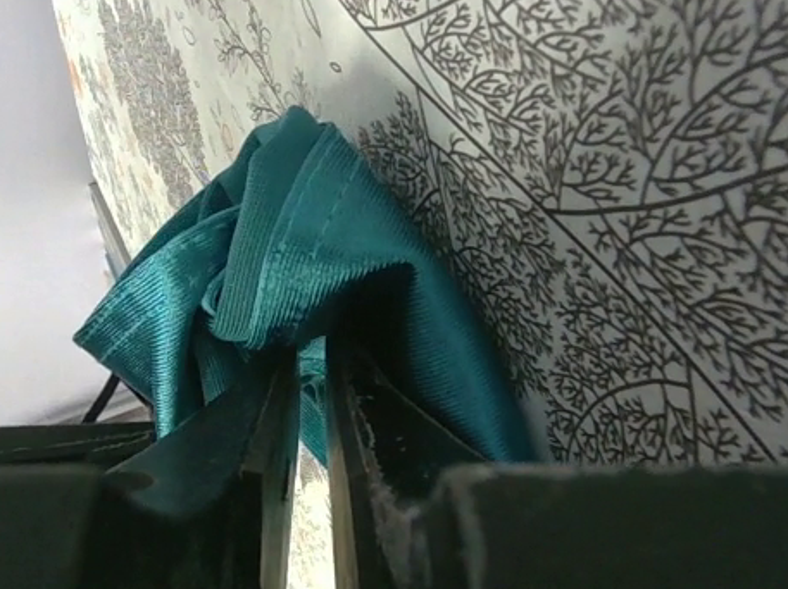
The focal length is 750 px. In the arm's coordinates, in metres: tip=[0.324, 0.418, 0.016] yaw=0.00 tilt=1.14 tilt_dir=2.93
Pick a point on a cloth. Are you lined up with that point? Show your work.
Cloth: at (290, 255)
Where the gripper would land if lowered vertically: (360, 322)
Gap right in the image ≈ 0.018 m (measured in the arm's xy plane; from this camera angle, the point appears left of the landing spot)
Gap up in the image ≈ 0.039 m
Image right, in the arm's axes = (cos(yaw), sin(yaw)) = (cos(0.00), sin(0.00)) = (1.000, 0.000)
Image up, in the arm's axes = (-sin(yaw), cos(yaw)) = (0.000, 1.000)
Move = gap right × image right + gap up × image up = 0.018 × (1.000, 0.000) + 0.039 × (0.000, 1.000) = (0.018, 0.039) m
New position = tip + move = (0.324, 0.418) + (0.018, 0.039) = (0.342, 0.457) m
Distance to move = √(0.018² + 0.039²) = 0.043 m
Lined up (within 0.02 m)? 0.043 ≥ 0.02, so no
